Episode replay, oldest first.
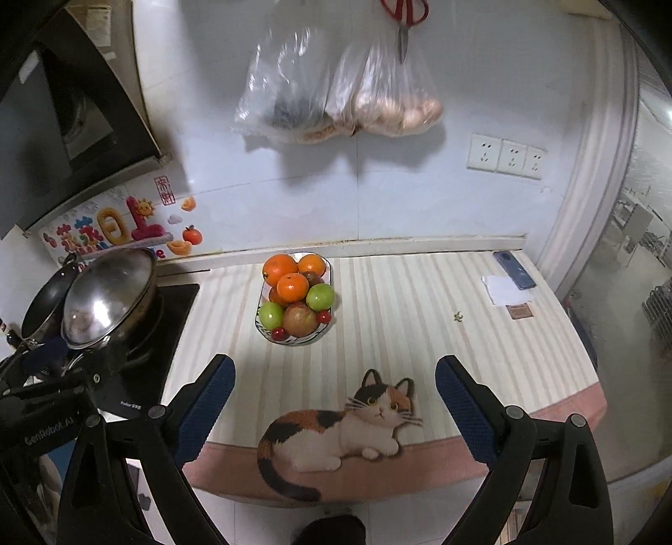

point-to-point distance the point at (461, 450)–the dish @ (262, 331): 43.6 centimetres
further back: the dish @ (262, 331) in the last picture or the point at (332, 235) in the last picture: the point at (332, 235) in the last picture
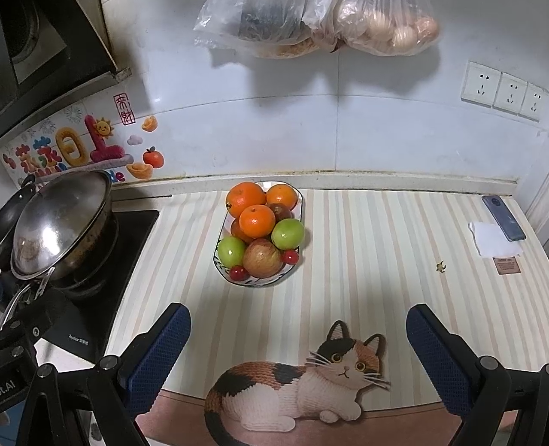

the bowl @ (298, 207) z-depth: 56.1 centimetres
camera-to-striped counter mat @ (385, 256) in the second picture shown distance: 47.5 centimetres
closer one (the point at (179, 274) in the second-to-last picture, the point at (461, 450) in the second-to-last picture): the point at (461, 450) in the second-to-last picture
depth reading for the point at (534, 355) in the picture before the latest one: 43.1 centimetres
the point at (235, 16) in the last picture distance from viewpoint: 26.2 centimetres
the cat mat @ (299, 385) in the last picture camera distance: 33.8 centimetres
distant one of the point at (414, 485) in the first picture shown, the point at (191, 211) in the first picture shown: the point at (191, 211) in the first picture shown
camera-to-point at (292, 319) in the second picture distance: 41.6 centimetres
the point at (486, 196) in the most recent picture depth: 54.3 centimetres
